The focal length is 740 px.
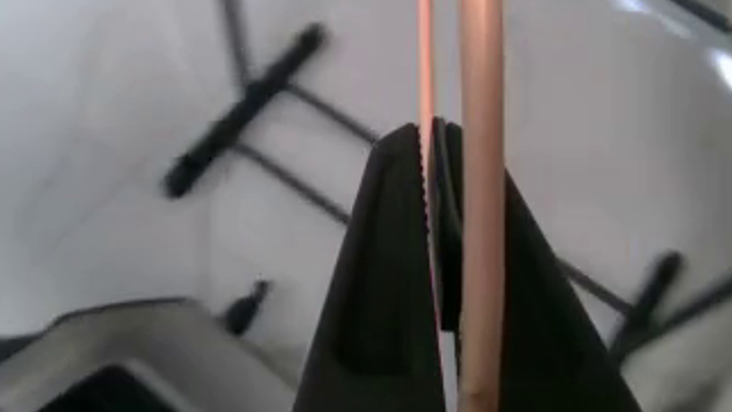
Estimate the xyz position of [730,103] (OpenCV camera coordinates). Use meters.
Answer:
(0.661, -0.186, 1.327)

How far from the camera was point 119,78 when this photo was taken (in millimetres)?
1278

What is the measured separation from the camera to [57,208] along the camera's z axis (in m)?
1.174

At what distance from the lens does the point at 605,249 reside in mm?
1204

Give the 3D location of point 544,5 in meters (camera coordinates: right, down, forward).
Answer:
(0.340, -0.383, 1.391)

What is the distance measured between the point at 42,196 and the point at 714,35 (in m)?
1.229

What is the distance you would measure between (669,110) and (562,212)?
0.299 m

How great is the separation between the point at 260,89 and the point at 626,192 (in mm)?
643

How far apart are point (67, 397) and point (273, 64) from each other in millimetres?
664

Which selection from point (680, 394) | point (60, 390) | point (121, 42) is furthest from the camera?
point (121, 42)

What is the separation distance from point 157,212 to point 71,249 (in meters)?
0.141

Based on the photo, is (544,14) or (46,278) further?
(544,14)

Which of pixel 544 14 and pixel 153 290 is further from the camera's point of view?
pixel 544 14

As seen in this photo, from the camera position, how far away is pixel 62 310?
1.107 metres

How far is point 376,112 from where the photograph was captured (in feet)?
4.207

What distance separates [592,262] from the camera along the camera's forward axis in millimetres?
1194

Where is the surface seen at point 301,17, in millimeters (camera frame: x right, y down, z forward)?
(-120, -351, 1355)

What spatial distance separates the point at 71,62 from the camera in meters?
1.284

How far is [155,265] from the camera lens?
115.0 cm

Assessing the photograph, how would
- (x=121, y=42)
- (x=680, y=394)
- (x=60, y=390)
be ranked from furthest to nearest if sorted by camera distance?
1. (x=121, y=42)
2. (x=680, y=394)
3. (x=60, y=390)

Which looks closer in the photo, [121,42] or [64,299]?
[64,299]

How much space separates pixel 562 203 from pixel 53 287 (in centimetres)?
81.7

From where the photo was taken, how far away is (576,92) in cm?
131.9
